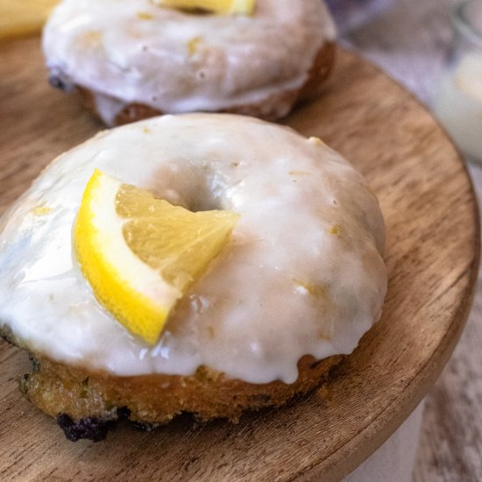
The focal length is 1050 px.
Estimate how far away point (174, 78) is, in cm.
31.4
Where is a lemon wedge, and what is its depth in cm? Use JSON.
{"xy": [144, 250], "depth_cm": 21.4}
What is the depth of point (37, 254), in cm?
23.1
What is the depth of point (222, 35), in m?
0.320
